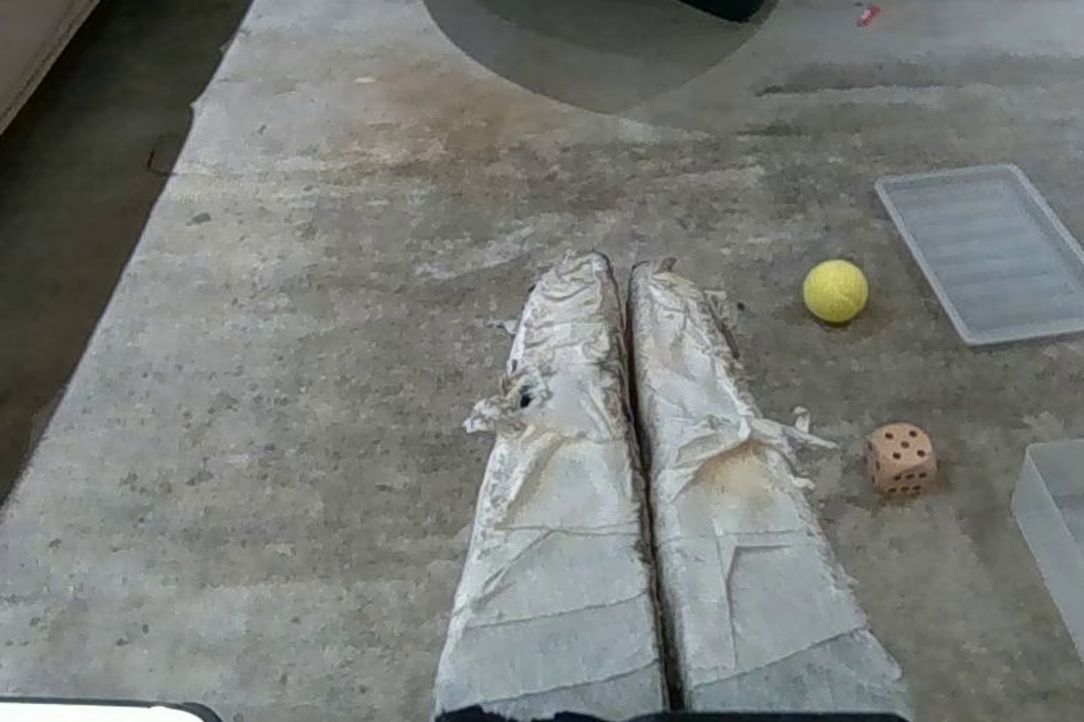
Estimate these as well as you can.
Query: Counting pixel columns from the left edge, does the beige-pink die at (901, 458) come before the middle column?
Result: no
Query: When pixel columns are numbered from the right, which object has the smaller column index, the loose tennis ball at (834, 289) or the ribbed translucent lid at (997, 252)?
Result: the ribbed translucent lid
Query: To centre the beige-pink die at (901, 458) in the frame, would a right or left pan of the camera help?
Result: right
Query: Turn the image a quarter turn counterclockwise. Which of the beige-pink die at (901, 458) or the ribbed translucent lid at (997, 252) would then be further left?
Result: the ribbed translucent lid
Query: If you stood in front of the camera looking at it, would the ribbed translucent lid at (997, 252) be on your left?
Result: yes
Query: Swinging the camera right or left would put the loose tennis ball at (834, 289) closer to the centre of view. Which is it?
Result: right
